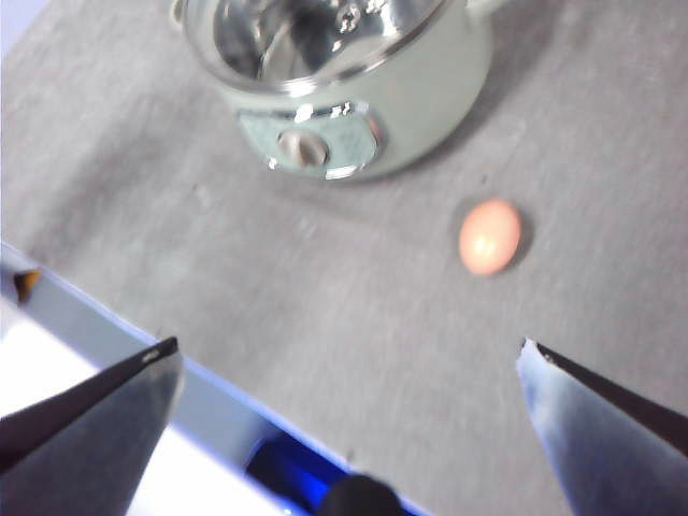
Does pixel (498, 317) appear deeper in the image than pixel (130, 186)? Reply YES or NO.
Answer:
NO
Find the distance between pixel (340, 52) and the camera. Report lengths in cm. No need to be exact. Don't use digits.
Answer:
fifty centimetres
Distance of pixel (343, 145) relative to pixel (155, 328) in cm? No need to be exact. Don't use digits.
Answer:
twenty-six centimetres
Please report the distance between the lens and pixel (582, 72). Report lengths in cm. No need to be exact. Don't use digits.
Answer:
forty-three centimetres
